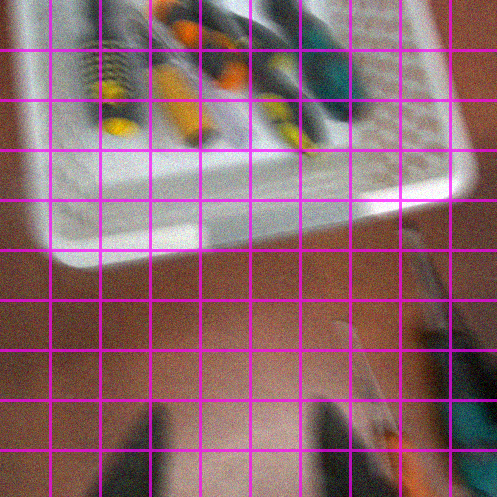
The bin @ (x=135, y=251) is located 74 millimeters from the end effector's fingertips.
